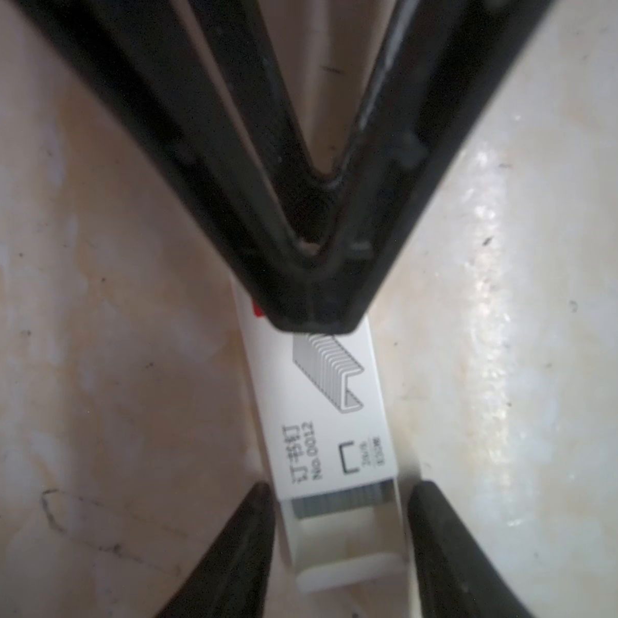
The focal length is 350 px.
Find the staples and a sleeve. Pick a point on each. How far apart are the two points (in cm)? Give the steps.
Staples: pixel (339, 501), depth: about 9.2 cm
Sleeve: pixel (316, 407), depth: about 8.3 cm
Gap in the image plane: about 2.6 cm
Depth gap = 9.2 - 8.3 = 0.9 cm
Straight-line distance = sqrt(gap in the image plane^2 + depth gap^2) = sqrt(2.6^2 + 0.9^2) = 2.8 cm
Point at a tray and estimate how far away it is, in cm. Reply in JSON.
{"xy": [343, 555], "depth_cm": 9.2}
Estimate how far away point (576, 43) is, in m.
0.093
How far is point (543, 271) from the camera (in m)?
0.096
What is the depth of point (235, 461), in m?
0.100
